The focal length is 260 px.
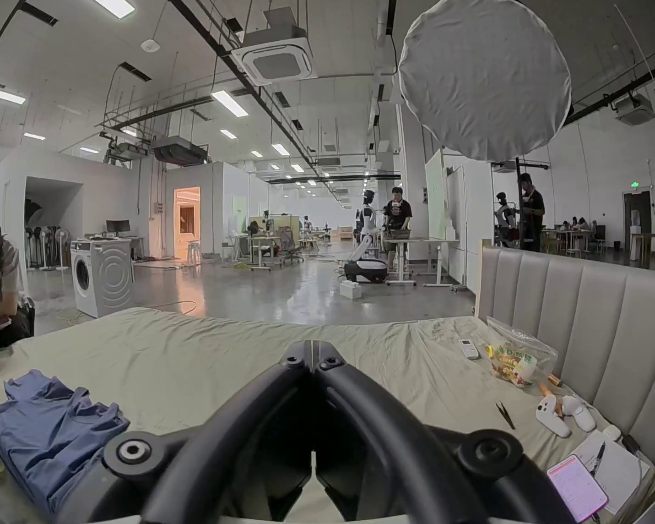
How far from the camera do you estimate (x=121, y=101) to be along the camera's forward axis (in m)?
5.175

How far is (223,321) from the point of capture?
1.222 metres

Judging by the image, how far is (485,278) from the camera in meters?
1.066

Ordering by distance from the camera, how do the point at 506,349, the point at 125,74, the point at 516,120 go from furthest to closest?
the point at 125,74
the point at 516,120
the point at 506,349

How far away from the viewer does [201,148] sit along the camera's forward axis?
267.07 inches

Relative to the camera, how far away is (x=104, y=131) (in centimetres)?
476.3

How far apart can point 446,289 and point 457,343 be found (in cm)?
301.3

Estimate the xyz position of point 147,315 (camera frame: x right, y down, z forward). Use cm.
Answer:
(-97.6, 32.2, 118.4)

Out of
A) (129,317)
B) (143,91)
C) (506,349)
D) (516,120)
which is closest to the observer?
(506,349)

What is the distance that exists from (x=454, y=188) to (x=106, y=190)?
28.250 ft

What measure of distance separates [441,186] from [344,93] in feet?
15.786

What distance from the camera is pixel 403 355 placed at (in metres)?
0.880

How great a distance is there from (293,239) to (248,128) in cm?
409.1

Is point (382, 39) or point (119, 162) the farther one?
point (119, 162)

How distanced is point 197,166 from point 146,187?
70.76 inches

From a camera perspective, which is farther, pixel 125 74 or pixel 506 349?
pixel 125 74

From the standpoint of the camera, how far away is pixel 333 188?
7.688 meters

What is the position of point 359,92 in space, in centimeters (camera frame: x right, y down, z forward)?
(100.5, -489.9, 645.4)

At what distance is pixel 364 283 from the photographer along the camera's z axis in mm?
4255

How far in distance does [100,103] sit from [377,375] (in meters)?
9.546

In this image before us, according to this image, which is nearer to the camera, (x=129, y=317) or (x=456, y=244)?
(x=129, y=317)

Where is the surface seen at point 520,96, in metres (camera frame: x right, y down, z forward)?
(0.851, -0.672, 0.760)

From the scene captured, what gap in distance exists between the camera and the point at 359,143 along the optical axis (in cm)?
797.7
